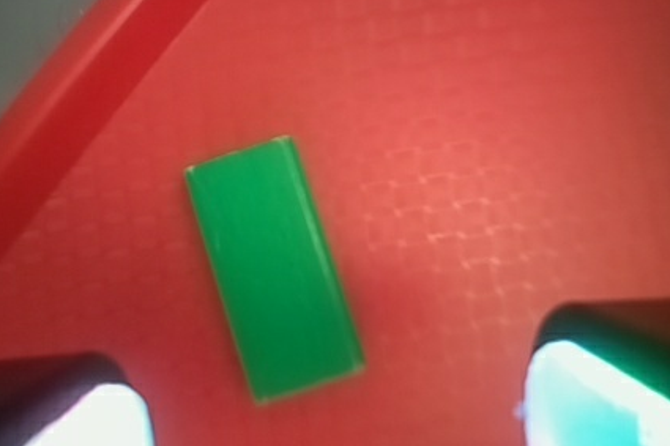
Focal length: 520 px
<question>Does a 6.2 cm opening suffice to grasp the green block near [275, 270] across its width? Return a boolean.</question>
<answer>True</answer>
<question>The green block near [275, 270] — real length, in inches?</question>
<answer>2.4 in or so.</answer>
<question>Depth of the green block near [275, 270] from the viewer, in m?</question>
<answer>That's 0.130 m.</answer>
